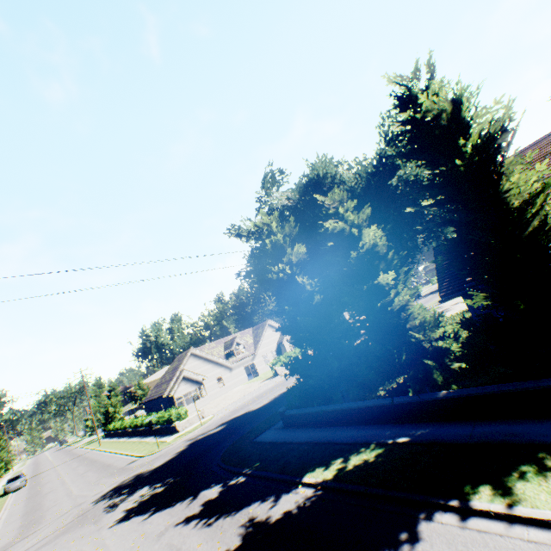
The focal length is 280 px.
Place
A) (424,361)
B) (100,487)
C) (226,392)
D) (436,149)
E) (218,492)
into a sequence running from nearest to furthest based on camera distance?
(436,149)
(424,361)
(218,492)
(100,487)
(226,392)

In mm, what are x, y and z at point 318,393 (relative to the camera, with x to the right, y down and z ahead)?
(1970, 5472, 12734)

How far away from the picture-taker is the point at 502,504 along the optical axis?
504 cm

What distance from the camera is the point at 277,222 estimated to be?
1484 cm

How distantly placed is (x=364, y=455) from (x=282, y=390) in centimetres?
1634

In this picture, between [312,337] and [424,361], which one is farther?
[312,337]

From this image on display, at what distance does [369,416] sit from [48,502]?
2580cm

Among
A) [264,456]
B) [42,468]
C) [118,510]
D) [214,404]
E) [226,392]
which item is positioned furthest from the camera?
[42,468]

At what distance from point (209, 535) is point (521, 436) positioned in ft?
28.7

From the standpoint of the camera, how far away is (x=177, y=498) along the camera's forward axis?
37.6 feet

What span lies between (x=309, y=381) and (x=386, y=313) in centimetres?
427

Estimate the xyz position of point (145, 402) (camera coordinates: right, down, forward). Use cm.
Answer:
(-1892, 1842, 3997)

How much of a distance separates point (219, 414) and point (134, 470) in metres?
8.04

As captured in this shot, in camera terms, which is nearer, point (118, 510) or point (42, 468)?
point (118, 510)

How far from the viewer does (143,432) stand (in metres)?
33.5

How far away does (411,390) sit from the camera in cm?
905

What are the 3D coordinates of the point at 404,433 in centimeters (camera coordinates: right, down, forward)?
(411, 504, 879)

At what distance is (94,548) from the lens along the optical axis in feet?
33.8

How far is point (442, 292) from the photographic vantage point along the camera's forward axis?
1193 cm

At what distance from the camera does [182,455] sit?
17672mm

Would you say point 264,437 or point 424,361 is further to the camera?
point 264,437

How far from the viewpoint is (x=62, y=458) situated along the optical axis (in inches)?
1897

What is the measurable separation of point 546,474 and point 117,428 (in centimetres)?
5580
